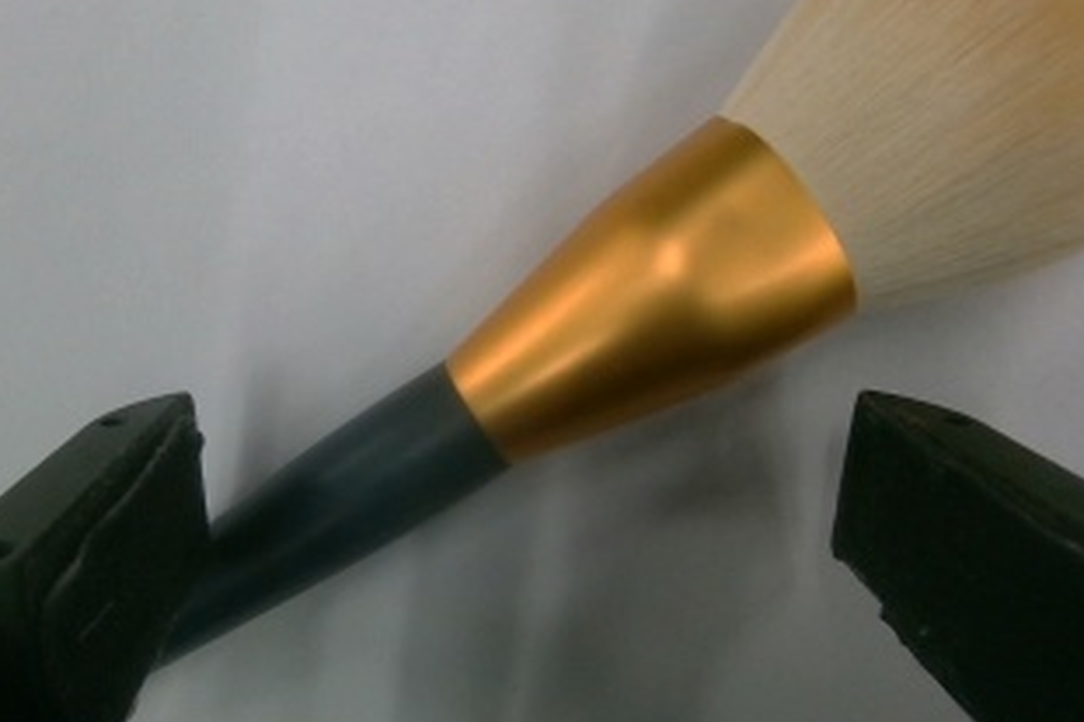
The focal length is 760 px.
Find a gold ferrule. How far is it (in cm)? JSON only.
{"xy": [695, 277], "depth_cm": 8.7}
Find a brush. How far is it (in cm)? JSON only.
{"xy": [942, 134], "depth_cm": 7.7}
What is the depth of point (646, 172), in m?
0.094
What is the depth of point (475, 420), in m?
0.095
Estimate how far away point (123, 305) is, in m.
0.116
